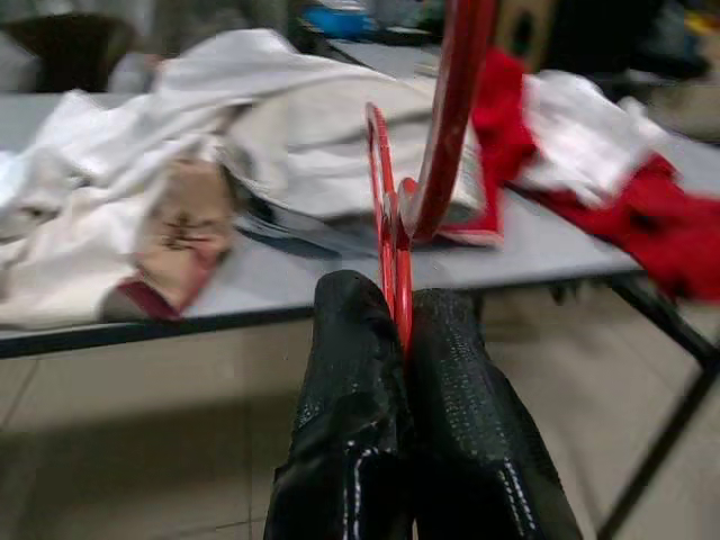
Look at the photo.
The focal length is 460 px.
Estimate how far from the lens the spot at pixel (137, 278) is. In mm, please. 300
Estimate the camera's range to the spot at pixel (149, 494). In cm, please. 85.7
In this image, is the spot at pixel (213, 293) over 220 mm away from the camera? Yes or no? Yes.
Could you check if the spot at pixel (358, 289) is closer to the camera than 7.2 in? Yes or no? Yes.
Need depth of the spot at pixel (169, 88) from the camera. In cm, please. 41.9
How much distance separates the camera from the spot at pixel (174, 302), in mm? 286
